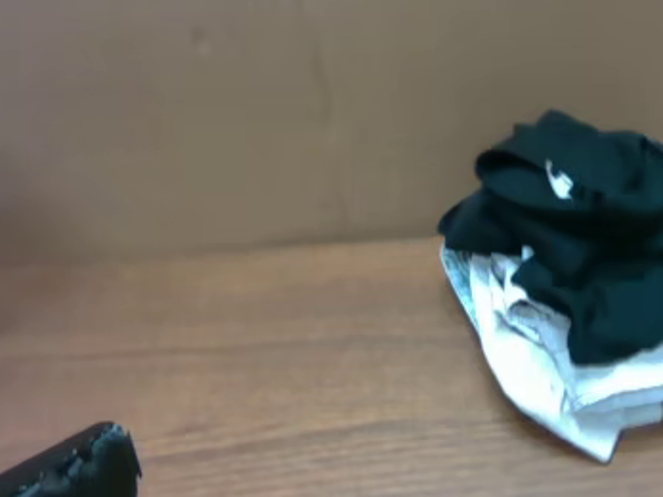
| Euclidean distance to the black garment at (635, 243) from fingertips | 15 in |
